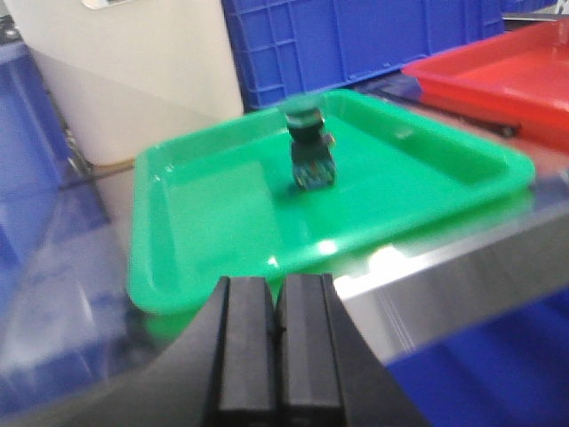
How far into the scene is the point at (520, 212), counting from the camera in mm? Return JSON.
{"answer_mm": 257}

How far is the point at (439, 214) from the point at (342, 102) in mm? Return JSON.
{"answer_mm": 289}

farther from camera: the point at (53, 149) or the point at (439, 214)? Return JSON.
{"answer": "point at (53, 149)"}

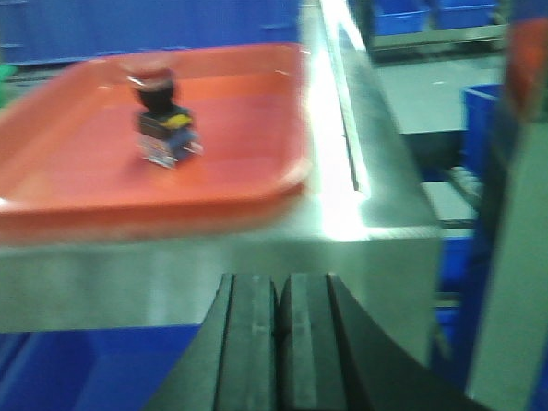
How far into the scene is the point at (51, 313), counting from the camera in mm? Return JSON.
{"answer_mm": 270}

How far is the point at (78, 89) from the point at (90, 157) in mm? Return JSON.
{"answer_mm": 143}

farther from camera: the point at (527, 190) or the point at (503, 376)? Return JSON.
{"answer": "point at (503, 376)"}

